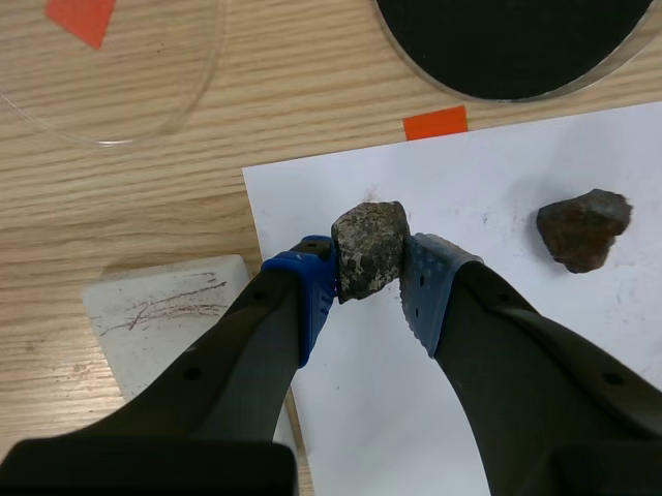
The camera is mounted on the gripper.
**distance the surface at (151, 121) and the surface at (130, 283)
A rough figure will do.**
2 inches or so.

**Distance of the surface at (130, 283) from the lens? A rough figure will do.**
About 6 inches from the camera.

**What depth would a depth sensor at the camera report for the surface at (516, 192)? A rough figure will do.**
Approximately 5 inches.

